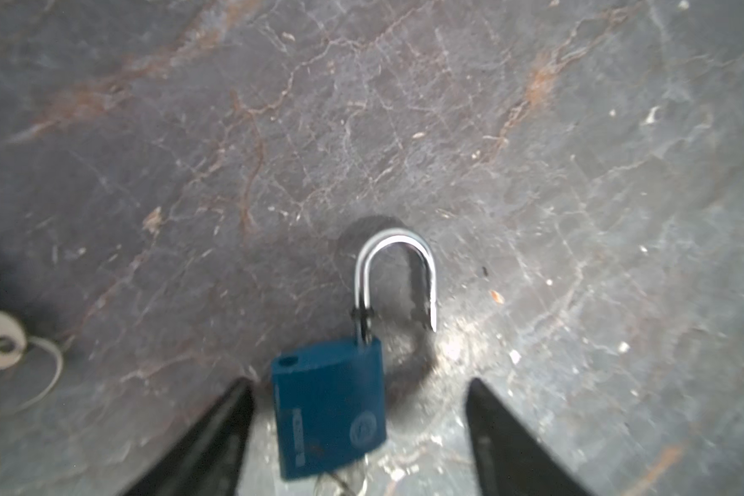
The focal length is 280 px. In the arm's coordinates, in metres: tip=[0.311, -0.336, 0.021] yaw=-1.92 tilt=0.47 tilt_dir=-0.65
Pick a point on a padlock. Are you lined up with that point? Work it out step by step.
Padlock: pixel (327, 411)
Where the gripper would land: (353, 398)
Error right in the picture ≈ -0.009 m
Error up in the picture ≈ 0.000 m
Picture right, in the arm's axes = (cos(yaw), sin(yaw)) = (cos(-1.92), sin(-1.92)) = (-0.342, -0.940)
Picture up, in the arm's axes = (-sin(yaw), cos(yaw)) = (0.940, -0.342)
Move = error right × picture right + error up × picture up = -0.009 × (-0.342, -0.940) + 0.000 × (0.940, -0.342) = (0.003, 0.008) m
New position = tip + move = (0.311, -0.336) + (0.003, 0.008) = (0.314, -0.328) m
Length of the move = √(0.003² + 0.008²) = 0.009 m
Lined up (within 0.02 m)? 0.009 < 0.02, so yes
